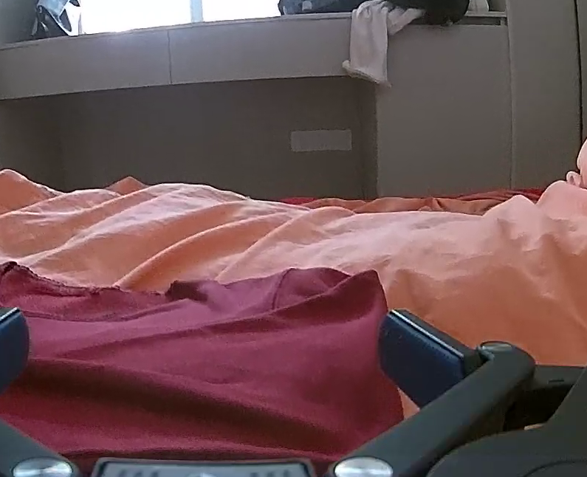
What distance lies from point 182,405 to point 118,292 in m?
0.242

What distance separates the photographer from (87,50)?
5.616 feet

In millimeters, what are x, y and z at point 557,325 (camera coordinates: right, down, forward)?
(164, 56, 309)

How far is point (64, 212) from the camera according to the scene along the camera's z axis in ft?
2.024

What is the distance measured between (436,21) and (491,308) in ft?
5.044

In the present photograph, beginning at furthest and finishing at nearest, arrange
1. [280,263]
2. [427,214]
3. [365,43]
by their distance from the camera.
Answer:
[365,43], [427,214], [280,263]

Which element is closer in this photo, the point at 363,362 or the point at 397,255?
the point at 363,362

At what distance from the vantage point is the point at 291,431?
0.668ft

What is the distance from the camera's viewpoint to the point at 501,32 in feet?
5.396

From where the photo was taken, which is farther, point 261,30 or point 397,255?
point 261,30

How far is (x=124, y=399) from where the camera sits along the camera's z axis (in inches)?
8.20

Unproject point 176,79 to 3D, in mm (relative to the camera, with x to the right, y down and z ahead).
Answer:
(-380, -527, 1737)

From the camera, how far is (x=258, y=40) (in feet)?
5.555

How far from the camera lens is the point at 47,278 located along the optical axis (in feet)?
1.475

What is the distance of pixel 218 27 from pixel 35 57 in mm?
678

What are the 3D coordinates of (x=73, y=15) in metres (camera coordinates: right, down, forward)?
(-0.904, -0.929, 2.025)

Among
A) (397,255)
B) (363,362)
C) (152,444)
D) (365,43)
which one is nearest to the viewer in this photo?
(152,444)

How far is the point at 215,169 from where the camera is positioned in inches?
91.20

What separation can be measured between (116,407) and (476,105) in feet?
5.646

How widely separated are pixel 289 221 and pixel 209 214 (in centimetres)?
9.7

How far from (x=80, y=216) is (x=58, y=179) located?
1813mm

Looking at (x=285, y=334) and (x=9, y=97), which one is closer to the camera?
(x=285, y=334)

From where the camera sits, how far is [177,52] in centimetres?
171.1
